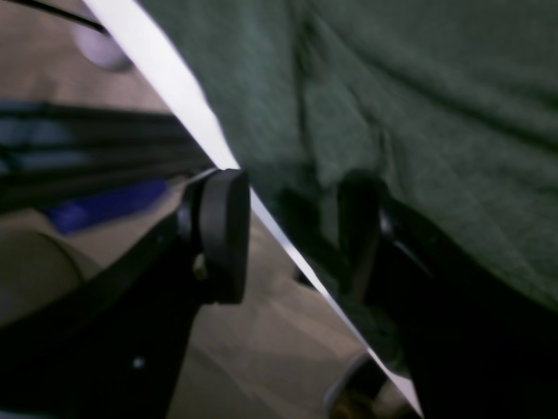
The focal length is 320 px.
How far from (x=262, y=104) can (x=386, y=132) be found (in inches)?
2.15

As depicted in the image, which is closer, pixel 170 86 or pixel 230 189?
pixel 230 189

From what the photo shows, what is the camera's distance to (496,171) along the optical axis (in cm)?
11.8

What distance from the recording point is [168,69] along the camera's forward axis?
0.155 metres

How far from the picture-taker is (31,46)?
3.419 ft

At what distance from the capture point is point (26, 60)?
1060 millimetres

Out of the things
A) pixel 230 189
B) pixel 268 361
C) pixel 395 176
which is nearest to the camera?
pixel 230 189

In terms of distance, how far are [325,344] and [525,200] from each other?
873 millimetres

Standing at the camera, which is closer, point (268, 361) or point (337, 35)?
point (337, 35)

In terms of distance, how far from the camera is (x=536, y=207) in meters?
0.117

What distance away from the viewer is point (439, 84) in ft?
0.386

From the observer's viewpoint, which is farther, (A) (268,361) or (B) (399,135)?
(A) (268,361)

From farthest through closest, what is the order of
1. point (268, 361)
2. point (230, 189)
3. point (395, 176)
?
point (268, 361)
point (395, 176)
point (230, 189)

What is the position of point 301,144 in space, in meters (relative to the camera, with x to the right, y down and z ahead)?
(0.010, -0.027, 0.132)

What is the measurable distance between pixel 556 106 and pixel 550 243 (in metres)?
0.054

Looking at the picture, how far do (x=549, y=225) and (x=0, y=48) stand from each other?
1462mm

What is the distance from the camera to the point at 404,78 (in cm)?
12.1

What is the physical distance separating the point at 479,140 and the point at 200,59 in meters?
0.124

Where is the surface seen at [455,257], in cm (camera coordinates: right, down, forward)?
(3.9, 1.1, 6.6)

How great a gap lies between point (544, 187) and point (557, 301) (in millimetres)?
51

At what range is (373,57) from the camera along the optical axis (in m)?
0.124

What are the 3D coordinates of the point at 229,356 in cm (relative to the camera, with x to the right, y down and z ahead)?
(-15.1, 45.8, 101.4)

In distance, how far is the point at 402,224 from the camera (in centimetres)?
7.7
